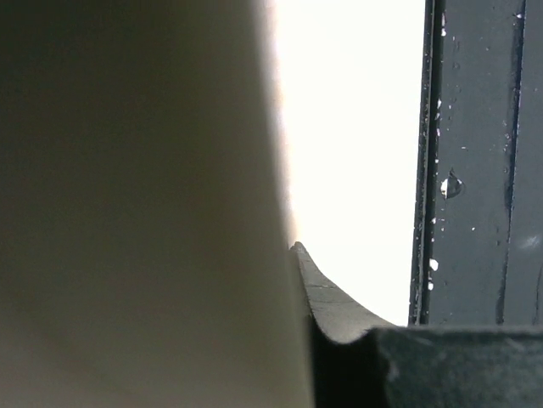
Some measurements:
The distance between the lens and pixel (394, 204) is 29.9 cm.
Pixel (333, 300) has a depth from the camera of 8.8 cm.
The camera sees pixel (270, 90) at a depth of 29.2 cm.
